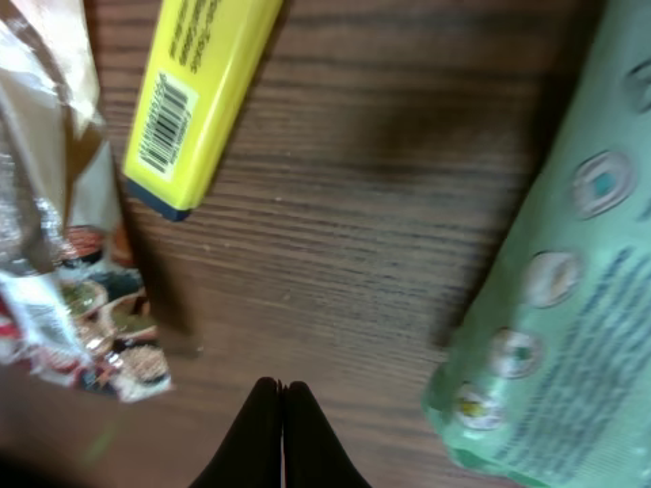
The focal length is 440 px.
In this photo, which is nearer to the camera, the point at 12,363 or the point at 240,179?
the point at 240,179

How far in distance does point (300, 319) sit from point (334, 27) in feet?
0.306

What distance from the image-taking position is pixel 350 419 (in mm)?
175

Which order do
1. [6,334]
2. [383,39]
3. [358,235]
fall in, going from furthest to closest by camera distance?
[6,334], [358,235], [383,39]

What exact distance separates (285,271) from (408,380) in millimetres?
57

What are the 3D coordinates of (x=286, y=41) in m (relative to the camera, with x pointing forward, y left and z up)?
(0.106, 0.010, 0.049)

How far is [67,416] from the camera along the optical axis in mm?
270

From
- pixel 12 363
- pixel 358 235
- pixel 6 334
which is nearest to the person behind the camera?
pixel 358 235

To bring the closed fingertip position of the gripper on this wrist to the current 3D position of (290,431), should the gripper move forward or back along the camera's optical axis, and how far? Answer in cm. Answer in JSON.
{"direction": "back", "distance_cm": 2.6}

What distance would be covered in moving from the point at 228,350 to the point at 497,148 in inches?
4.93

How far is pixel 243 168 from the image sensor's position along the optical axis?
12.9 centimetres

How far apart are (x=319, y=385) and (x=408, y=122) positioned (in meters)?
0.107

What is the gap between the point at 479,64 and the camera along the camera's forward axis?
0.097 meters

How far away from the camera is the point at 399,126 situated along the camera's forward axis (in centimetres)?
10.9

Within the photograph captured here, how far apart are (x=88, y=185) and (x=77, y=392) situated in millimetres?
167

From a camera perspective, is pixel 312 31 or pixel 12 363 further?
pixel 12 363

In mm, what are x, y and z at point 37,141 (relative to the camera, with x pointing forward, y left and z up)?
(126, 88, 31)

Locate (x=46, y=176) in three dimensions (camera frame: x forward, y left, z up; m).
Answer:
(0.130, 0.087, 0.021)

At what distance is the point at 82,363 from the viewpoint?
160 millimetres

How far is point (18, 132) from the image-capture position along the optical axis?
0.123 m

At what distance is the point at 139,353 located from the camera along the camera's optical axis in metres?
0.153

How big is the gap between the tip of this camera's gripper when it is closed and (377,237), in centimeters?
5.4

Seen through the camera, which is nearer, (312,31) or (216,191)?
(312,31)

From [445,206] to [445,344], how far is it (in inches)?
1.89

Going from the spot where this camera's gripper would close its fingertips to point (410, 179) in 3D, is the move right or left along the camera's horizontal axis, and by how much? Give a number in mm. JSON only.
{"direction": "right", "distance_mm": 30}

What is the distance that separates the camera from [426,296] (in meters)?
0.133

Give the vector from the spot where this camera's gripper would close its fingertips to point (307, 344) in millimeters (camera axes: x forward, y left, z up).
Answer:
(66, -2, -2)
